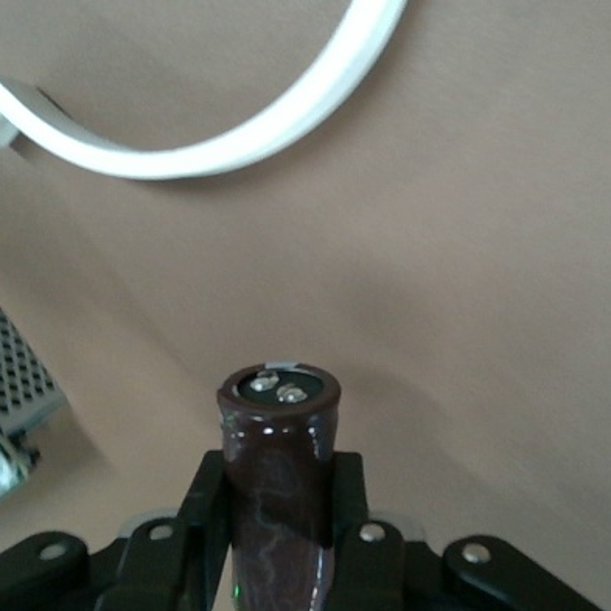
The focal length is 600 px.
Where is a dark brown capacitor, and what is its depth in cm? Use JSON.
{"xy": [277, 405], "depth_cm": 13.7}
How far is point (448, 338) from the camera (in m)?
0.188
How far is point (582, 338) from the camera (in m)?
0.177
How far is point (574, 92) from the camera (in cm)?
16.4
